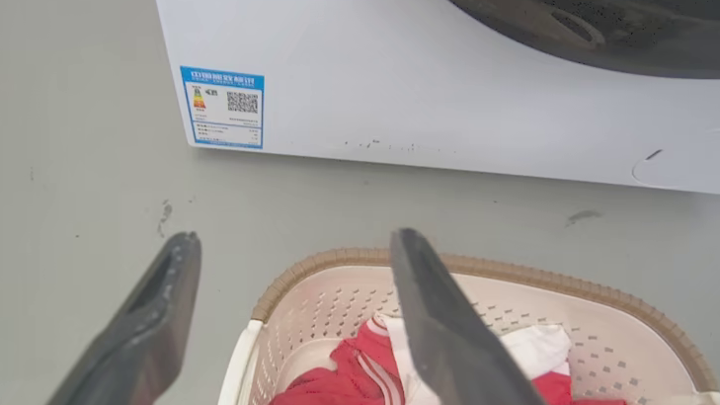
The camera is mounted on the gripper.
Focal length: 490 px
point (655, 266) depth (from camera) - 549mm.
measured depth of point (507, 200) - 560mm.
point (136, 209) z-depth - 482mm.
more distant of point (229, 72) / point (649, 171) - Point (649, 171).
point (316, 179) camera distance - 532mm.
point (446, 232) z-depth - 528mm.
